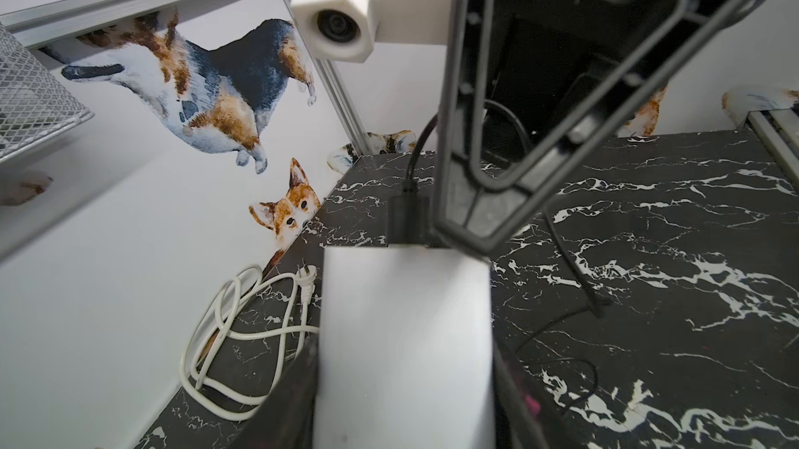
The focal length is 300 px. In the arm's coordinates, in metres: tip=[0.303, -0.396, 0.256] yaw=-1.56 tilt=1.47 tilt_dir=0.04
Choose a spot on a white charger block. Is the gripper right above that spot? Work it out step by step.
White charger block: pixel (405, 325)
Spot straight below the gripper: (407, 349)
Error right in the picture: about 0.009 m
Error up in the picture: about -0.011 m (measured in the arm's xy plane; from this camera angle, the point appears above the landing spot)
Picture right, in the arm's axes = (cos(yaw), sin(yaw)) = (cos(-1.56), sin(-1.56)) = (0.011, -1.000)
Picture up, in the arm's axes = (-sin(yaw), cos(yaw)) = (1.000, 0.011)
Move = error right * picture right + error up * picture up = 0.009 * (0.011, -1.000) + (-0.011) * (1.000, 0.011) = (-0.011, -0.009) m
New position = tip + move = (0.303, -0.396) + (-0.011, -0.009) = (0.292, -0.405) m
Length of the move = sqrt((-0.011)^2 + (-0.009)^2) = 0.014 m
Lined up (within 0.02 m)? 0.014 < 0.02, so yes
